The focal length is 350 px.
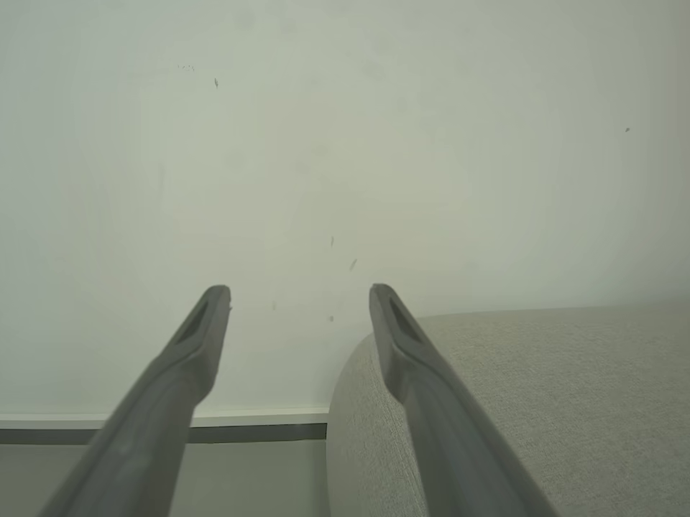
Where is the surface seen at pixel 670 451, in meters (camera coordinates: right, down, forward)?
(0.197, 0.116, 0.210)

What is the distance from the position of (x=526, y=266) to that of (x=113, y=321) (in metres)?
0.628

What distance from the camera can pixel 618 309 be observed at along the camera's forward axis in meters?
0.426

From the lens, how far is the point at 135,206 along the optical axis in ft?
1.470

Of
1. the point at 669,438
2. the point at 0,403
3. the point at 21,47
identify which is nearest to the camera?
the point at 669,438

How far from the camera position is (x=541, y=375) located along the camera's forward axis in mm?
283

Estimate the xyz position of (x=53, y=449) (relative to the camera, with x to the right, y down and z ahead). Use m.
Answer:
(-0.498, 0.327, 0.518)

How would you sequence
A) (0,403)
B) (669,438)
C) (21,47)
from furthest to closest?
(0,403) > (21,47) > (669,438)

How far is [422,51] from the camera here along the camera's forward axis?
439 millimetres

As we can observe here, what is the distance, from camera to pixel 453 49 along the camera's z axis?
443 millimetres

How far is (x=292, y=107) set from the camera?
0.440m

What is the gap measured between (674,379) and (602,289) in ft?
1.132

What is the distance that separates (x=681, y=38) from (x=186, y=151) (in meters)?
0.633

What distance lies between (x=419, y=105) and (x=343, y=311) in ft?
0.974

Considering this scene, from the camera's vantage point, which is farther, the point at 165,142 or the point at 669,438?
the point at 165,142

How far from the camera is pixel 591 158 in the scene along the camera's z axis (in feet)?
1.664

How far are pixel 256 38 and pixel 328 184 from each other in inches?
7.33

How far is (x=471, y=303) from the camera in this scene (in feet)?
1.827

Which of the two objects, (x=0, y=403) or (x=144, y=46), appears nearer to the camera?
(x=144, y=46)

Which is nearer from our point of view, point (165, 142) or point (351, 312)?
point (165, 142)

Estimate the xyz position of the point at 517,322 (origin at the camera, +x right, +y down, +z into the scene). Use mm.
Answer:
(178, 66, 374)

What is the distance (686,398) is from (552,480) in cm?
13.7

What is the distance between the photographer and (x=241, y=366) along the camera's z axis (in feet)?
1.777
